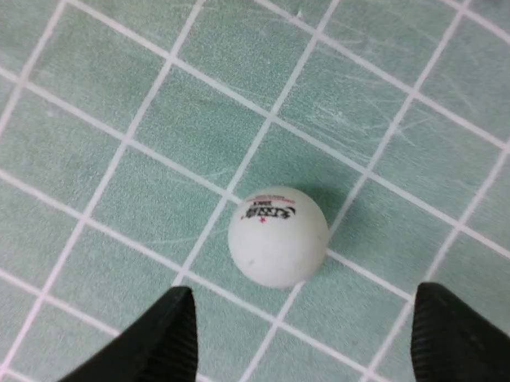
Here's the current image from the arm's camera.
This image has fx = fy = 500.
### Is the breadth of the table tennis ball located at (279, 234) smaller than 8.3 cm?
yes

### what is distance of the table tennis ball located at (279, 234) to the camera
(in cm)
It's roughly 18.2 cm from the lens.

